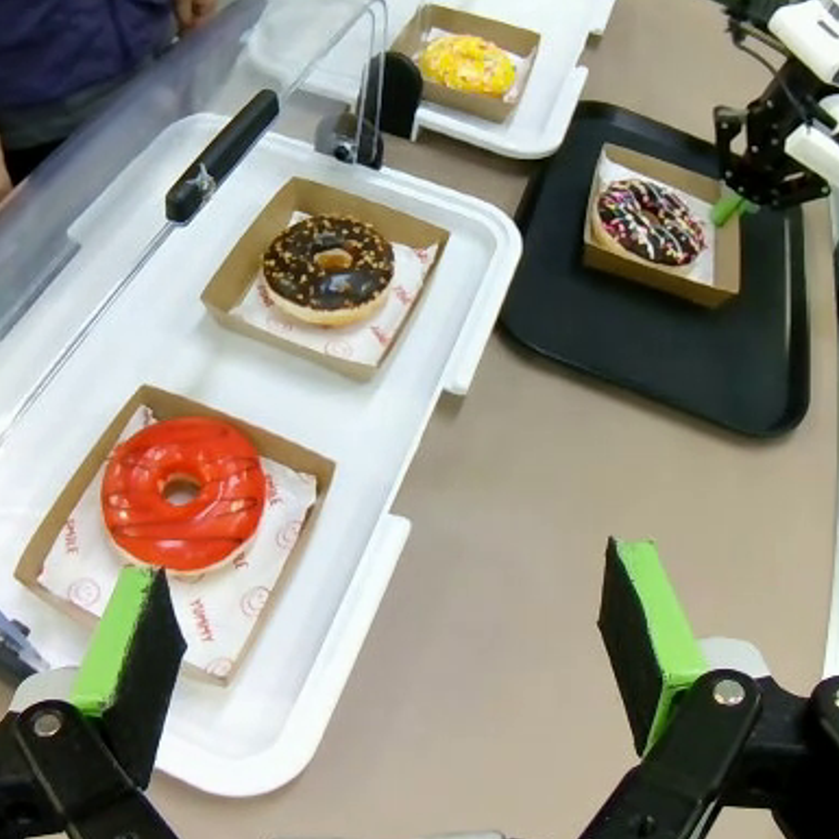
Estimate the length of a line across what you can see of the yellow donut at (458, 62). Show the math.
Actual size: about 9.0 cm
Edges: (421, 55), (514, 71)
Apparent size = sqrt((514 - 421)^2 + (71 - 55)^2) = 94 px
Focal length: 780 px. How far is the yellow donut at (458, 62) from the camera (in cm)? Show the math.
Depth = focal length * actual size / apparent size = 780 * 9.0 / 94 = 74.7 cm
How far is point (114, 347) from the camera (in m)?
0.52
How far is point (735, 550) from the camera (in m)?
0.47
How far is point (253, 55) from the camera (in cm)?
44.8
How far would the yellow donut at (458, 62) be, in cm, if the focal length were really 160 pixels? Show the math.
Depth = focal length * actual size / apparent size = 160 * 9.0 / 94 = 15.3 cm
